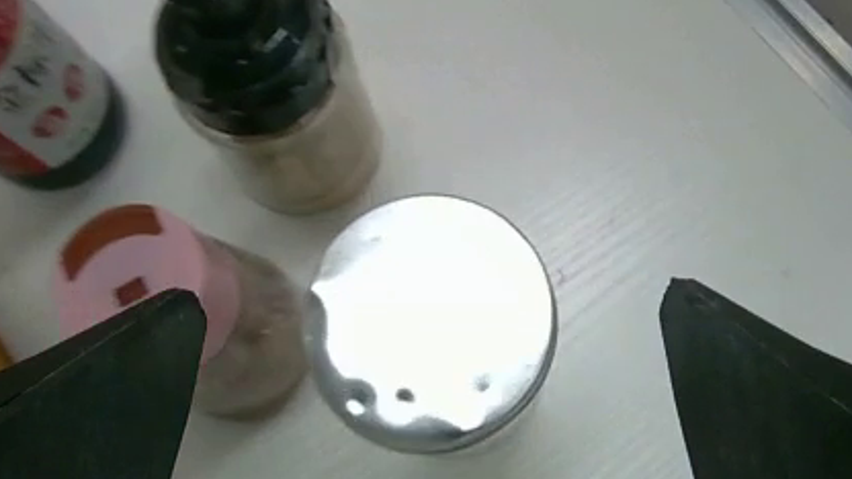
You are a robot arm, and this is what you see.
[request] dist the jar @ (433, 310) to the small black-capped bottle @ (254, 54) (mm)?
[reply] 108
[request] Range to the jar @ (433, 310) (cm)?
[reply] 18.1
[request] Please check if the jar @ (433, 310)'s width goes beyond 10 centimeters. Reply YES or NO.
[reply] NO.
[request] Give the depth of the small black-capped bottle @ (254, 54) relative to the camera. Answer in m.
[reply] 0.244
